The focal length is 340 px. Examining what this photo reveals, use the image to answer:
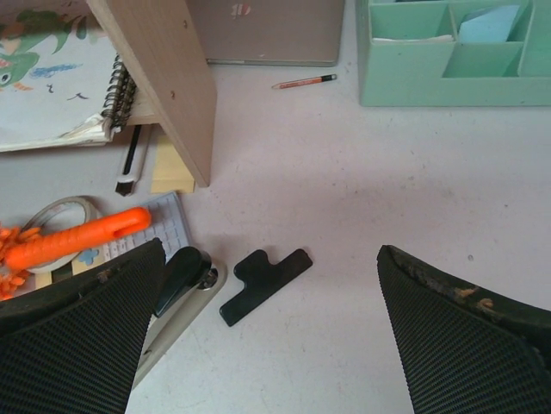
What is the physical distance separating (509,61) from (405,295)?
1.286ft

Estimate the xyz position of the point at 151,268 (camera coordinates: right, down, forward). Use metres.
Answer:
(-0.045, 0.021, 0.125)

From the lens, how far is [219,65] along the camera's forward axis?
47.8 centimetres

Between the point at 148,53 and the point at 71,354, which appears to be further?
the point at 148,53

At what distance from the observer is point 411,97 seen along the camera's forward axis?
1.295 ft

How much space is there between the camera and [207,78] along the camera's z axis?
0.411 m

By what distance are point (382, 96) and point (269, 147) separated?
0.145 m

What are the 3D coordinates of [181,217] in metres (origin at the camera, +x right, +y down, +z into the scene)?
(-0.099, 0.007, 0.361)

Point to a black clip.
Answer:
[263,283]

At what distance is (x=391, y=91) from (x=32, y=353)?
0.406 metres

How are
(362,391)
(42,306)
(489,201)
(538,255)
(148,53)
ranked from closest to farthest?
(42,306) → (148,53) → (362,391) → (538,255) → (489,201)

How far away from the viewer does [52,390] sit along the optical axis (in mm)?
74

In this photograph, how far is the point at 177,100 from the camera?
12.17 inches

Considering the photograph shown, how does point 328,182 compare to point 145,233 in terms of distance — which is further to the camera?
point 328,182

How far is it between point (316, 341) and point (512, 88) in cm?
34.5

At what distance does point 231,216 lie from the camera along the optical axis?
0.371m

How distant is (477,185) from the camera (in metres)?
0.359

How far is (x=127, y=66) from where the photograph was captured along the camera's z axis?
238 millimetres
